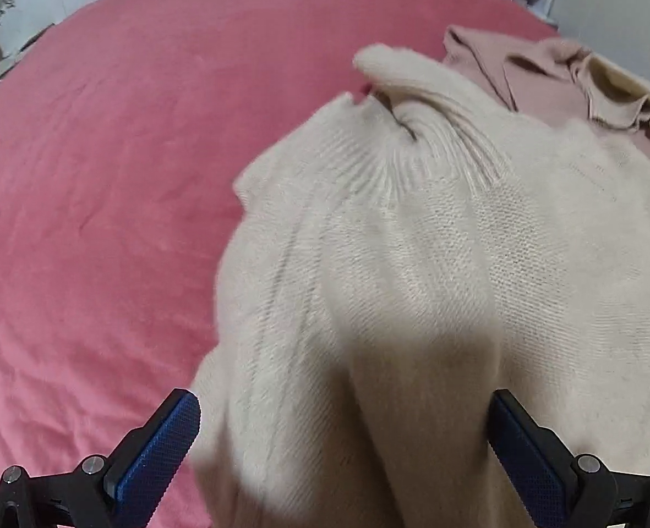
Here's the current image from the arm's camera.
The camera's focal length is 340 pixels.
camera range to the surface at (x=559, y=48) (m): 0.248
the surface at (x=534, y=429)–the dusty-pink garment near (x=533, y=80) distance (m): 0.306
depth at the surface at (x=421, y=286) (m): 0.109
measured depth of the dusty-pink garment near (x=533, y=80) (m): 0.237
the surface at (x=143, y=478) depth from viewpoint (m): 0.064
the surface at (x=372, y=419) z-depth (m): 0.099
the surface at (x=534, y=429) range from camera (m): 0.073
the surface at (x=288, y=421) depth value (m): 0.100
